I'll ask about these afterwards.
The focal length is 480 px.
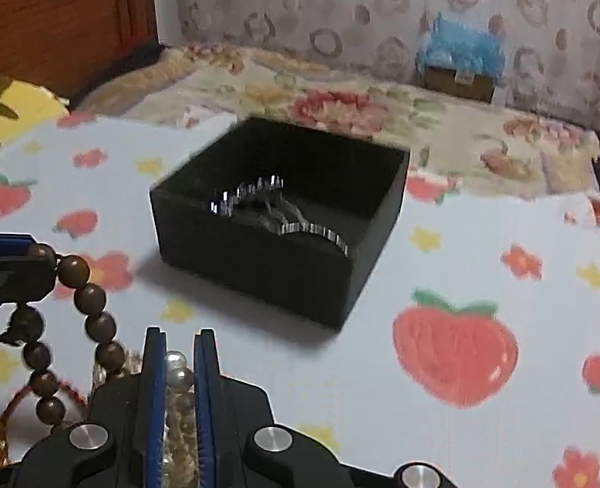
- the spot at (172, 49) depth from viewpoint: 1372 mm
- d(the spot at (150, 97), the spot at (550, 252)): 1010 mm
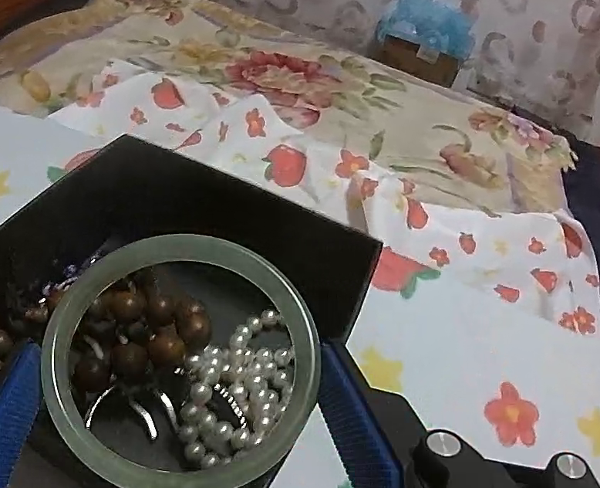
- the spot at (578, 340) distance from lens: 256 mm
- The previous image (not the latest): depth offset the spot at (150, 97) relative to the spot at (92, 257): 788 mm
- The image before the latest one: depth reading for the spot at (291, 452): 77 mm
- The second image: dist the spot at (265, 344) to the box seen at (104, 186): 102 mm
